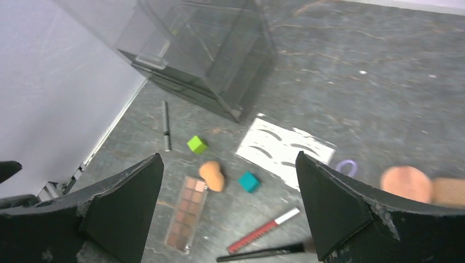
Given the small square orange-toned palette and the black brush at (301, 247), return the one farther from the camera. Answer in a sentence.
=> Between the small square orange-toned palette and the black brush at (301, 247), the greater distance from the camera belongs to the small square orange-toned palette.
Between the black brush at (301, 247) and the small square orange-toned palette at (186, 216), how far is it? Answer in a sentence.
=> The small square orange-toned palette at (186, 216) and the black brush at (301, 247) sit about 204 millimeters from each other.
